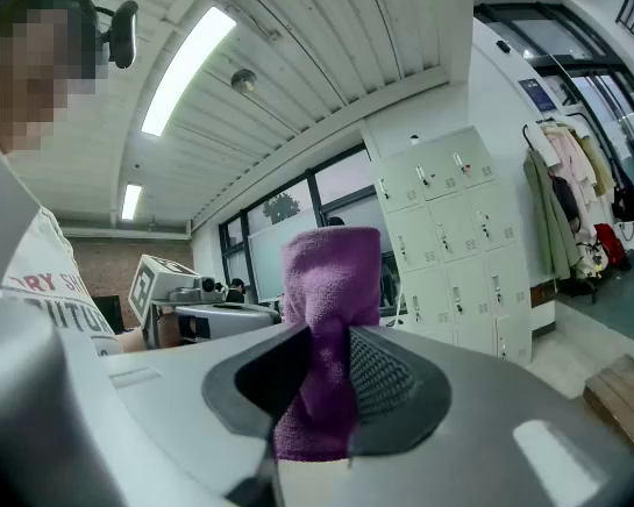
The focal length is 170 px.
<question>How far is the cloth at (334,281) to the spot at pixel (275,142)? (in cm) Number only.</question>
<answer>271.5</answer>
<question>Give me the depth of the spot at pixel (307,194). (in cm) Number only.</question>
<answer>267.2</answer>
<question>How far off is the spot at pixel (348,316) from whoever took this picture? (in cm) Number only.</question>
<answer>10.6</answer>
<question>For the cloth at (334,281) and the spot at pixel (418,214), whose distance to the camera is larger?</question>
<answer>spot at pixel (418,214)</answer>
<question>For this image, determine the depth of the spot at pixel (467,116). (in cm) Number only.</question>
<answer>114.7</answer>
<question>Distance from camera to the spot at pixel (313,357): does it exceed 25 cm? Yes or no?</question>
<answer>No.</answer>
